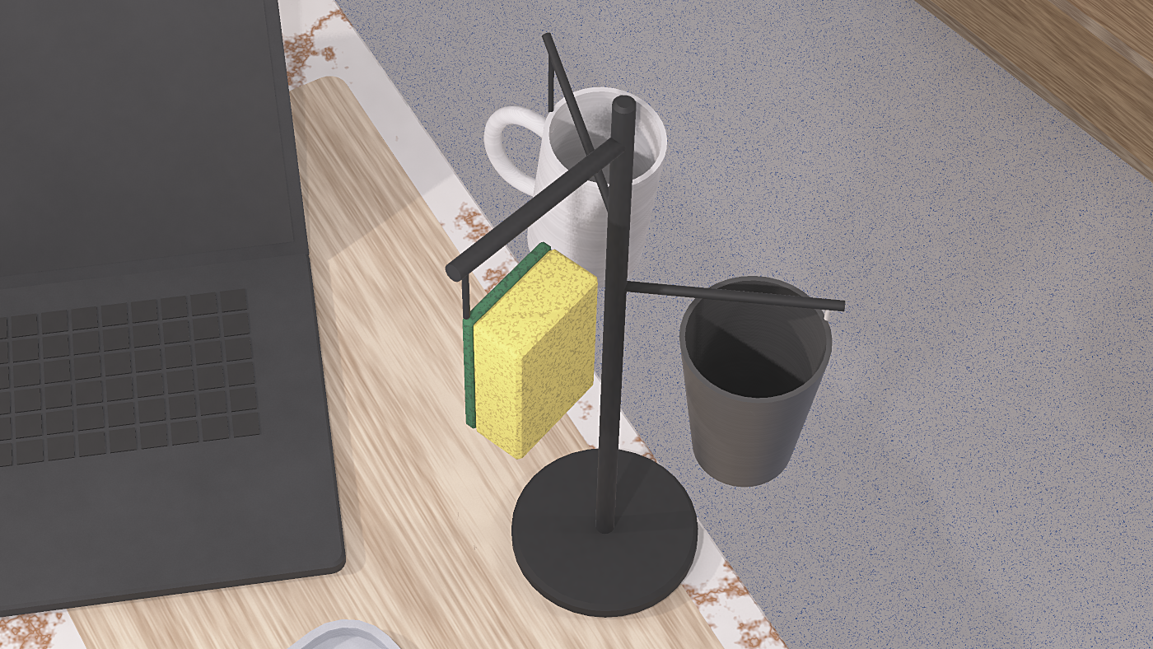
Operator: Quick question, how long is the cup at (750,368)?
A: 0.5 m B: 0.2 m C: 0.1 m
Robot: C
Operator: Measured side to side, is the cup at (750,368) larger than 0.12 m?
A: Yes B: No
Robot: B
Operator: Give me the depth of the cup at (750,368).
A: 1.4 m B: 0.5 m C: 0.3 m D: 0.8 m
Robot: A
